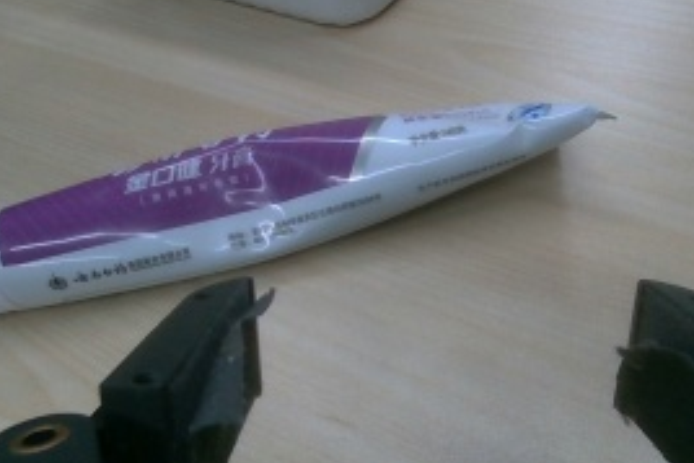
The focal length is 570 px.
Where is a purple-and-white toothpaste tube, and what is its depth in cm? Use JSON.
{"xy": [231, 200], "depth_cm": 15.9}
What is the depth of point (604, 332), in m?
0.15
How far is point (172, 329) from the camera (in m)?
0.08
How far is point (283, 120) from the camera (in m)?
0.21
